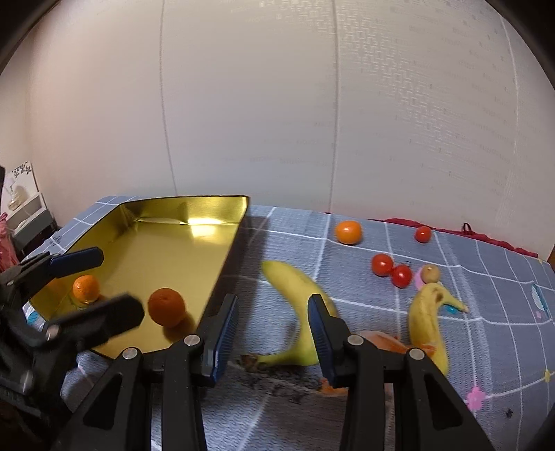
- extra camera distance the large banana at (x=298, y=294) compared to the grey-blue checked cloth at (x=300, y=421): 7.7 cm.
- farther object (the single cherry tomato at (x=423, y=234) | the small tan fruit at (x=430, y=273)): The single cherry tomato.
- depth reading for the smaller banana at (x=428, y=319): 15.5 cm.
- the single cherry tomato at (x=423, y=234) distance from the smaller banana at (x=428, y=319): 19.1 cm.
- depth at the point at (x=138, y=108): 40.0 cm.
- the point at (x=416, y=267) distance to camera: 25.1 cm.
- the point at (x=284, y=396) depth (from camera): 13.8 cm.
